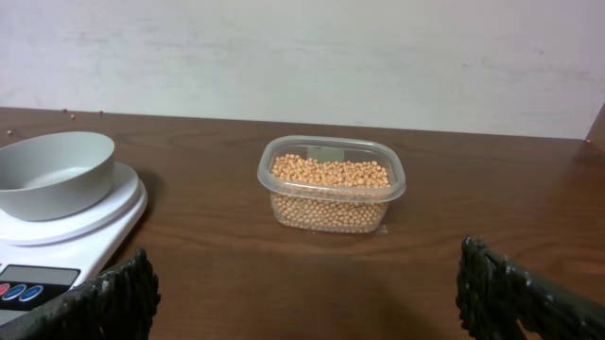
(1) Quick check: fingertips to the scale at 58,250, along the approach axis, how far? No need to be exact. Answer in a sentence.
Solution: The fingertips would draw even with the scale at 58,250 after a forward move of 15 centimeters.
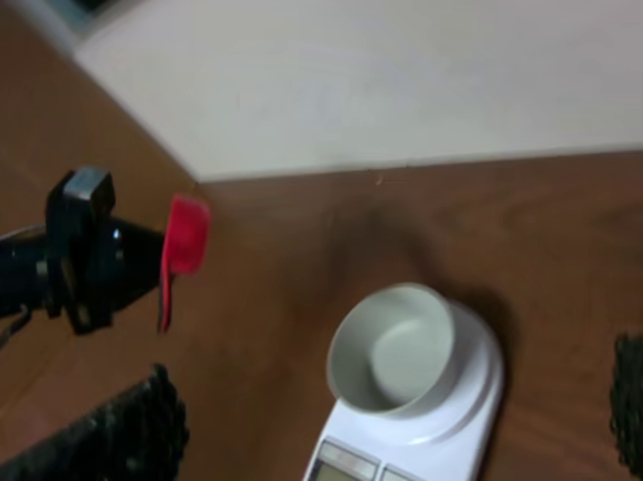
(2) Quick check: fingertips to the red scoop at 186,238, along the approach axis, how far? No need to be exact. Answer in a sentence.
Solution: The fingertips would draw even with the red scoop at 186,238 after a forward move of 23 centimeters.
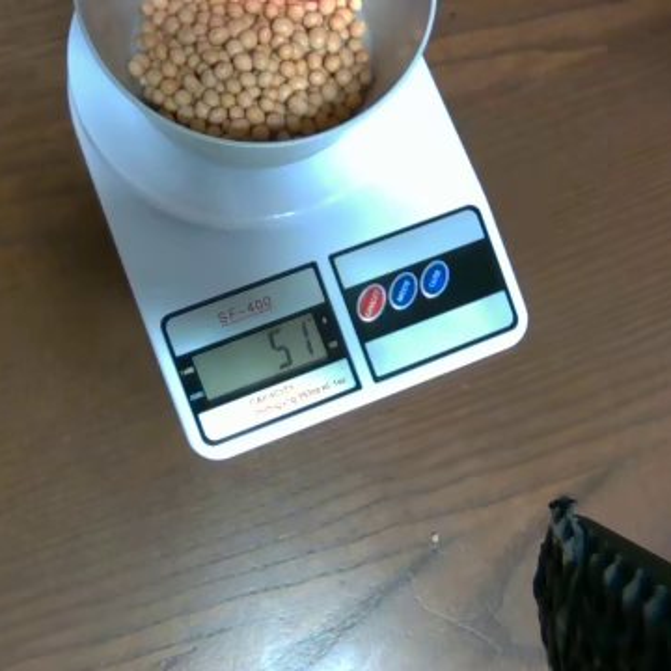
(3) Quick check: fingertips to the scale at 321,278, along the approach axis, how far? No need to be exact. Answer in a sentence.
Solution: The fingertips would draw even with the scale at 321,278 after a forward move of 17 centimeters.
